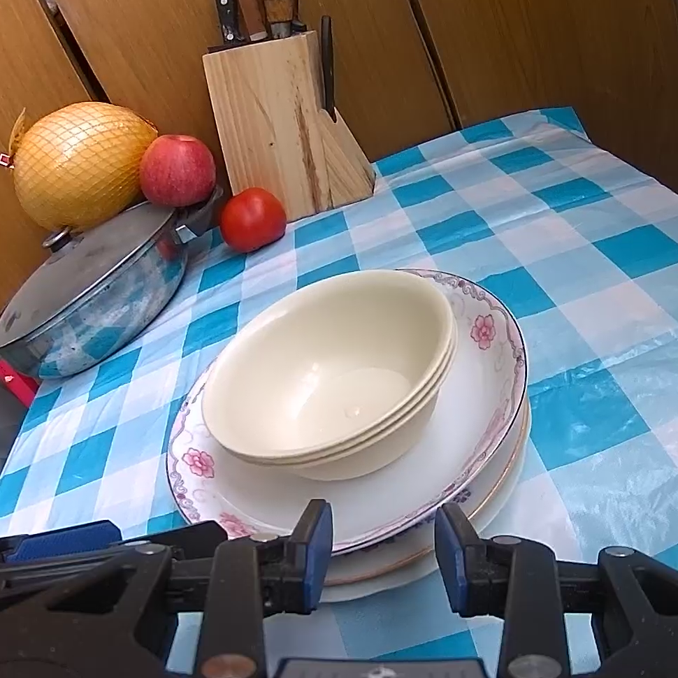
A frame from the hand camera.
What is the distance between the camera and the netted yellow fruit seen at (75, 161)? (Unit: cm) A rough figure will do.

41 centimetres.

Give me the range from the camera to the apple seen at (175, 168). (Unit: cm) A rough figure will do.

44 centimetres.

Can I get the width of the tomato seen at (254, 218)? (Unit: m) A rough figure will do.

0.07 metres.

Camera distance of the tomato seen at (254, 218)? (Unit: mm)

492 millimetres.

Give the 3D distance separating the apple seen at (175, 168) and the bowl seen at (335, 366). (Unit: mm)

324 millimetres.

